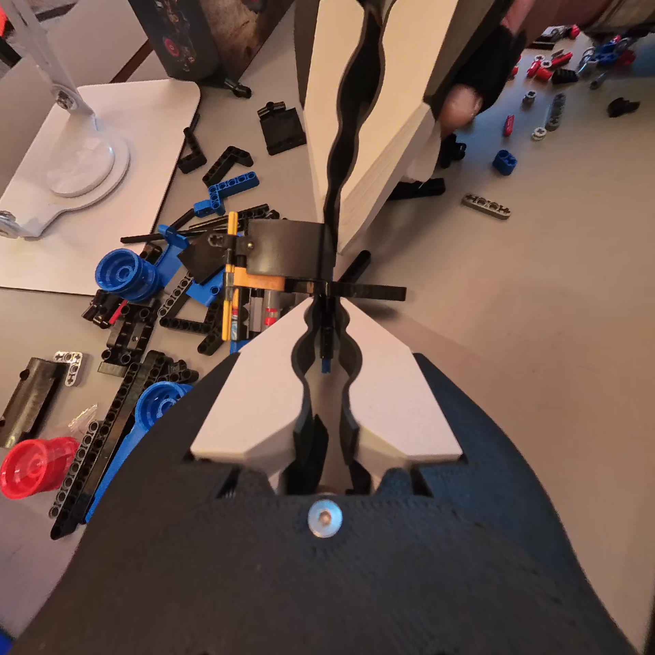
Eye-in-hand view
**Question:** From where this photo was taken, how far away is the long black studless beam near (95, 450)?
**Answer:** Approximately 16.6 cm.

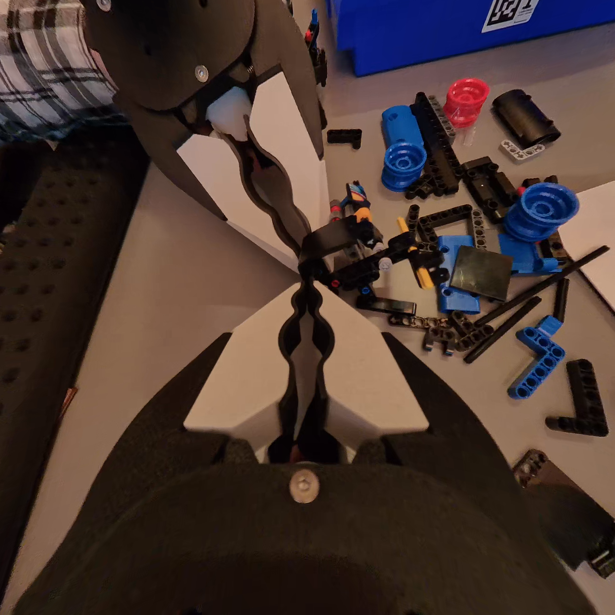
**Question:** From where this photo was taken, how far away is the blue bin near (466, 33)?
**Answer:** Approximately 23.8 cm.

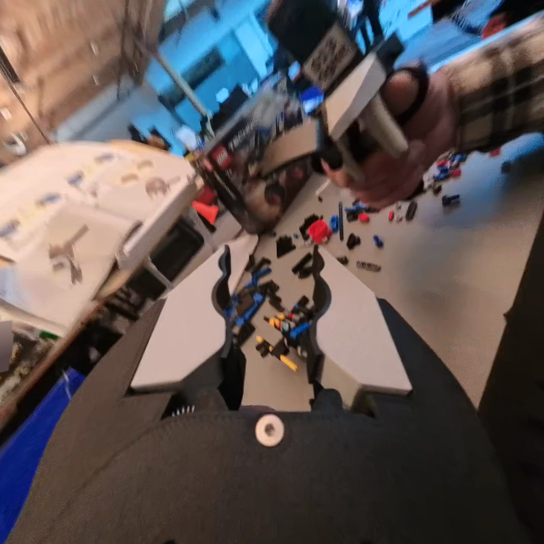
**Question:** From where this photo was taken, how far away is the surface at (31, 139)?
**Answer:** Approximately 486.5 cm.

